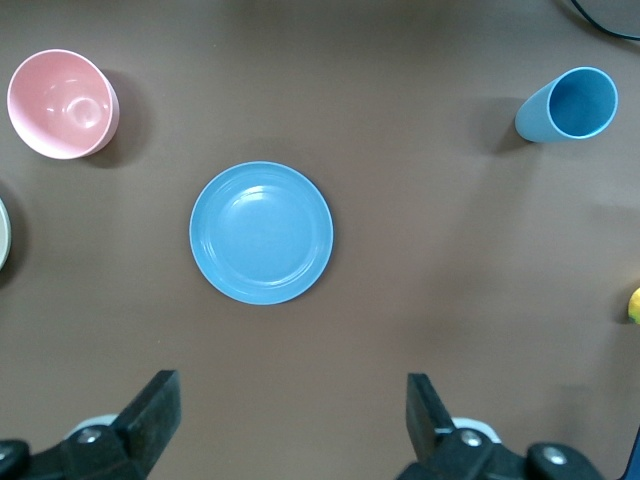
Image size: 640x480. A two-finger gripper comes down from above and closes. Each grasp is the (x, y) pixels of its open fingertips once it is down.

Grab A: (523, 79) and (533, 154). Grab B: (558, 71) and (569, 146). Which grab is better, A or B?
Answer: B

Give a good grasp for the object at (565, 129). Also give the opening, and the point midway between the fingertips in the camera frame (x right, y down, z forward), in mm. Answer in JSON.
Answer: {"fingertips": [[558, 71], [579, 144]], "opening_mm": 90, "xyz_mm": [295, -160, 459]}

